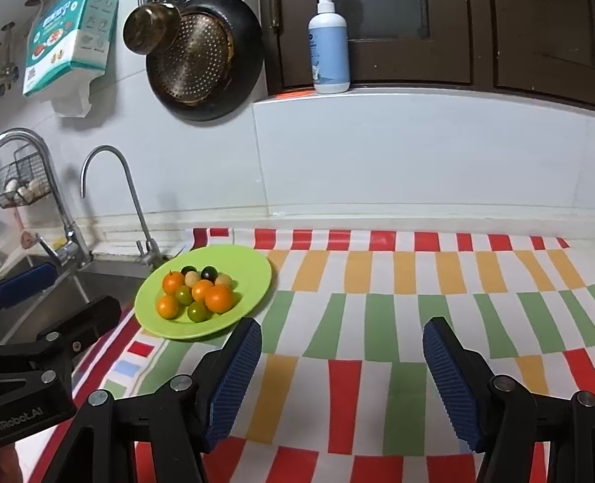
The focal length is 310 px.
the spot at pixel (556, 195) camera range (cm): 41
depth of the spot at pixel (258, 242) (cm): 56
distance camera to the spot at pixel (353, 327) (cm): 35
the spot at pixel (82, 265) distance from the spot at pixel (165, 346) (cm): 46
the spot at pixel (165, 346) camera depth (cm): 36
